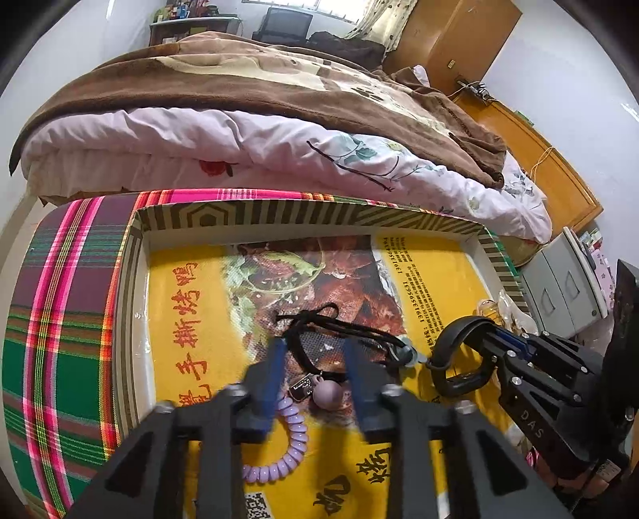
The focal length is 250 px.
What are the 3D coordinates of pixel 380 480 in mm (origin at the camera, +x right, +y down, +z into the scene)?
(37, 117, 104)

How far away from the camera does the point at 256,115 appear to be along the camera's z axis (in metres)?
0.368

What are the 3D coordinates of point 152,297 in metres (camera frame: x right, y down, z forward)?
(-0.098, 0.010, 0.123)

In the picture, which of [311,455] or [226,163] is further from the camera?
[226,163]

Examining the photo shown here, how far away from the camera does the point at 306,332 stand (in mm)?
140

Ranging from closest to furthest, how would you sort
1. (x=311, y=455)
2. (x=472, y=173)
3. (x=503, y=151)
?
(x=311, y=455), (x=472, y=173), (x=503, y=151)

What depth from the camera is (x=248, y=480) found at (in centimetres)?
8.6

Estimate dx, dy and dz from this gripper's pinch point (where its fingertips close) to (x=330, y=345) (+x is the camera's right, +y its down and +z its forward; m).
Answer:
(0.008, 0.004, 0.011)

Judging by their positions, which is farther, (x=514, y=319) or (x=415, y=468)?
(x=514, y=319)

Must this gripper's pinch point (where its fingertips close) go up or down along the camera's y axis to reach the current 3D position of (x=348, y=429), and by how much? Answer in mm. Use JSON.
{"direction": "down", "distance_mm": 48}

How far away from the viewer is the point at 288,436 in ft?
0.345

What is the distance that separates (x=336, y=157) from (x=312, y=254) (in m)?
0.310

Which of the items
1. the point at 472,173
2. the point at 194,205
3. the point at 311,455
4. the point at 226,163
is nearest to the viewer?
the point at 311,455

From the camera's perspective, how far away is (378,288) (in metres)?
0.175

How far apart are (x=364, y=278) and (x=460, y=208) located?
51.1cm

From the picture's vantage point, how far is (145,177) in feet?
1.164

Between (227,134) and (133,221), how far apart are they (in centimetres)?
32.5

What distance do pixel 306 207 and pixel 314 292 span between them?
0.183 feet

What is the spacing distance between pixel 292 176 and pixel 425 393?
1.312ft

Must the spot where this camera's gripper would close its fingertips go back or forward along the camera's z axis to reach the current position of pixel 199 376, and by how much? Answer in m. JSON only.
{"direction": "back", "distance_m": 0.020}

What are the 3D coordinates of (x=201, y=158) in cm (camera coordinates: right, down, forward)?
(-20.4, -21.4, 36.2)

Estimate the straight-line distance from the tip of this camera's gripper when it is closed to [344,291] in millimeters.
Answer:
47

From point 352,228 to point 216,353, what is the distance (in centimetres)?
13.1

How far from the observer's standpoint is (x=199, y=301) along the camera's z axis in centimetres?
13.1

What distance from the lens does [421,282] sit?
194 millimetres

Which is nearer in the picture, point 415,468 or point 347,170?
point 415,468

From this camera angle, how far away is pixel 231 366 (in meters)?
0.118
